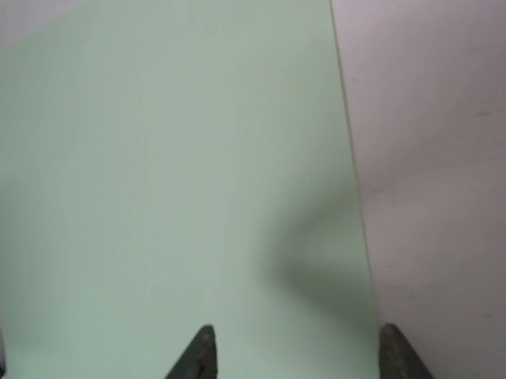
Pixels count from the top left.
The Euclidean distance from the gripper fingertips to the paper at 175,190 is 0.066 m.
